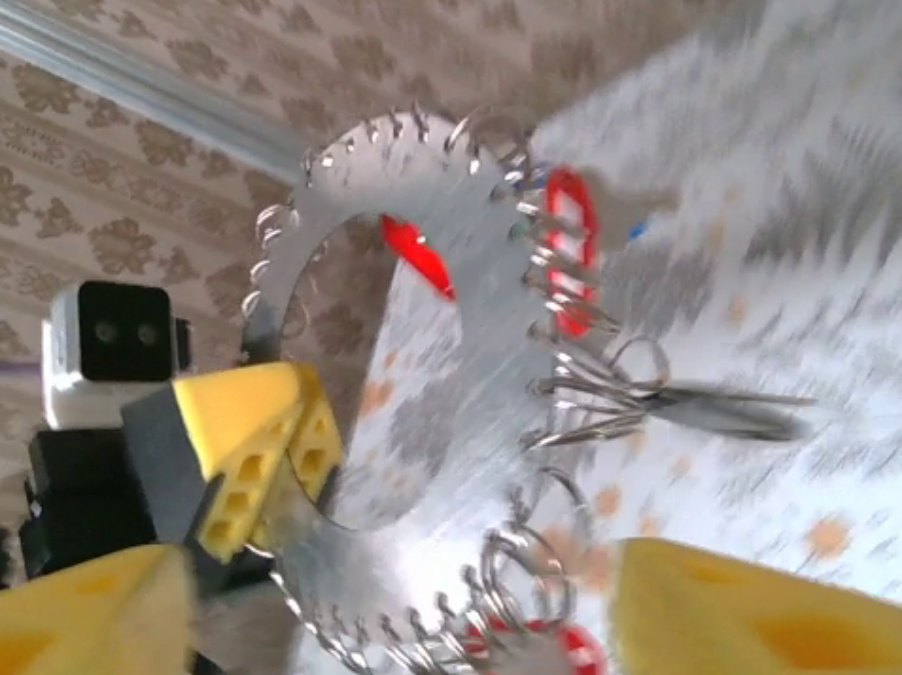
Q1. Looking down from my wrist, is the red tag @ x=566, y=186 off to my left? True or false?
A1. False.

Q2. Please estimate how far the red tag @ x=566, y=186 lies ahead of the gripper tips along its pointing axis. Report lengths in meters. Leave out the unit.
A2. 0.086

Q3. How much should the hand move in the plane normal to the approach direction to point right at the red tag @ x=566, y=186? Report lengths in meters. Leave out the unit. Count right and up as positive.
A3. [0.037, 0.025]

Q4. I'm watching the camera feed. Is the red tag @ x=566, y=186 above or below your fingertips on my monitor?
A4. Above.

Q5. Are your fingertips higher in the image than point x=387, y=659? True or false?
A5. True.

